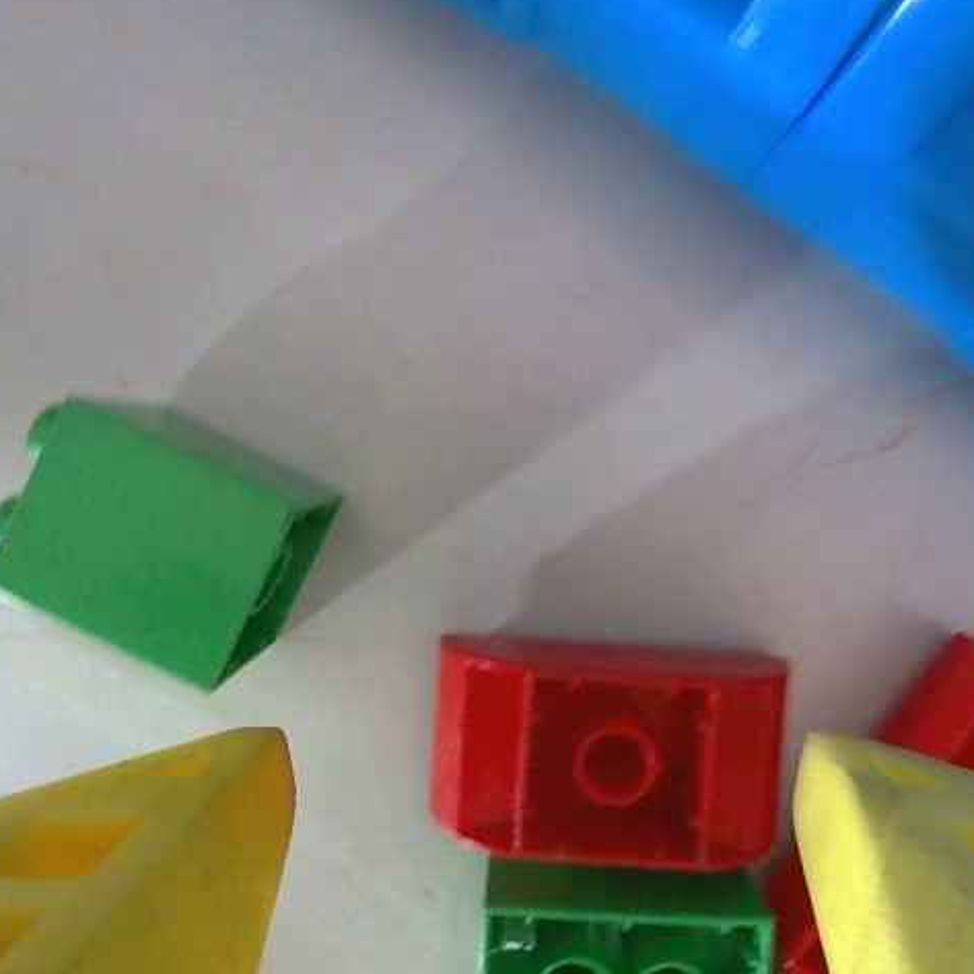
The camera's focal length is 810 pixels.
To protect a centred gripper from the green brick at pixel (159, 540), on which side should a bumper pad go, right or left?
left
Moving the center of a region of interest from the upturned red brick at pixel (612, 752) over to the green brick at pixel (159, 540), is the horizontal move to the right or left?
left
